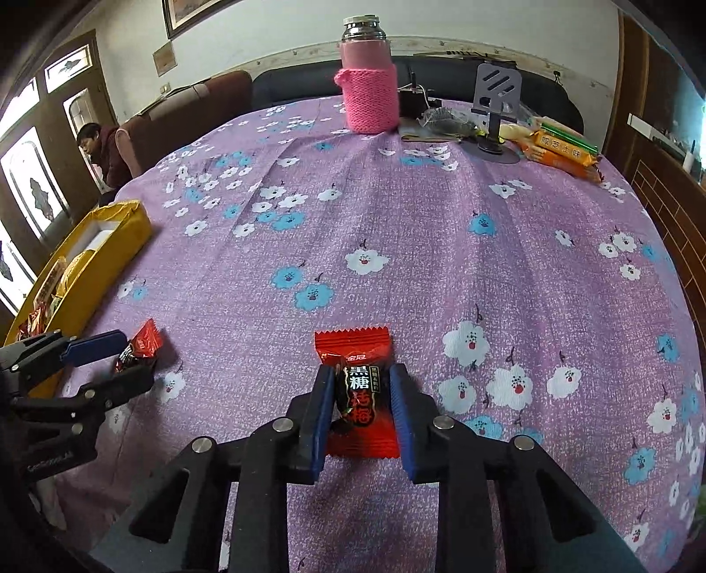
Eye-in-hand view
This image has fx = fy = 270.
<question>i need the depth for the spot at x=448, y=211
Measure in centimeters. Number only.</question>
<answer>19.8</answer>
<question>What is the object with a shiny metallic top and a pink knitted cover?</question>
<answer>It is a flask in a pink knitted sleeve.</answer>
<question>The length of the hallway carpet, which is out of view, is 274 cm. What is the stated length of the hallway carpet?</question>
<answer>The stated length of the hallway carpet is 274 cm.</answer>
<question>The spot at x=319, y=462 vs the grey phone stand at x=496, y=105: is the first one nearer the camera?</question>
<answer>Yes</answer>
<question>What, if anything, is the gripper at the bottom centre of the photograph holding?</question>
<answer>It is holding a red and black wrapped packet between its jaws.</answer>
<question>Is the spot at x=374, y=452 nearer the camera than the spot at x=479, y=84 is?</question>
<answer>Yes</answer>
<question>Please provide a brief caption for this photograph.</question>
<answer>Robotic grippers above a floral tablecloth</answer>
